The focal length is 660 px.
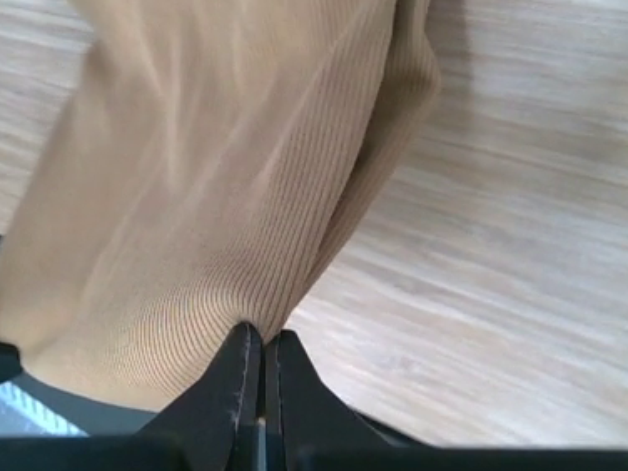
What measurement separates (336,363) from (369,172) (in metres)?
0.104

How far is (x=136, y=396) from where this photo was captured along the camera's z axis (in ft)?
0.562

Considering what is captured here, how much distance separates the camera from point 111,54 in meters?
0.262

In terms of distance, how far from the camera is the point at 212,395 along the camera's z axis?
94mm

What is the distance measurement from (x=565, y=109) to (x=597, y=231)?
0.037 m

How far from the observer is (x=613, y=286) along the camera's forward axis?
198 millimetres

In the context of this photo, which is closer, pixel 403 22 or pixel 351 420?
pixel 351 420

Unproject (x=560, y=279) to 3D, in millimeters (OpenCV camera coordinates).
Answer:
(76, 14, 206)

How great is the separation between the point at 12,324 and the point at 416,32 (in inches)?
6.75

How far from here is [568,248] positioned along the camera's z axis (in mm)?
202

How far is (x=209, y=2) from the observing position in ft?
0.730

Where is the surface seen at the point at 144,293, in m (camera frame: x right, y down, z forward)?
(-0.045, 0.015, 0.172)

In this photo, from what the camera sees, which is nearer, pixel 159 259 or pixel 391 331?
pixel 159 259

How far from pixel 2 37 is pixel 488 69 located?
0.243 meters

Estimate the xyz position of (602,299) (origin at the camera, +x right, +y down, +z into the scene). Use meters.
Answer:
(0.087, 0.020, 0.201)

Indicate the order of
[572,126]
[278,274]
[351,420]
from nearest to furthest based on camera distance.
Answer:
[351,420], [278,274], [572,126]

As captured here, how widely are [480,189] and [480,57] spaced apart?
4.0 cm

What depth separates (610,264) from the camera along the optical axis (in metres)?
0.197

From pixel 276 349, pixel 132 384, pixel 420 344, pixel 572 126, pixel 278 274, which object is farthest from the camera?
pixel 420 344

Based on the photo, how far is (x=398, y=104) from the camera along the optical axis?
195 mm

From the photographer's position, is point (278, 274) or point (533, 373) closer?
point (278, 274)

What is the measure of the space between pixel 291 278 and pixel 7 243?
14.2 cm

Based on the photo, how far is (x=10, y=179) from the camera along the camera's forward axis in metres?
0.353
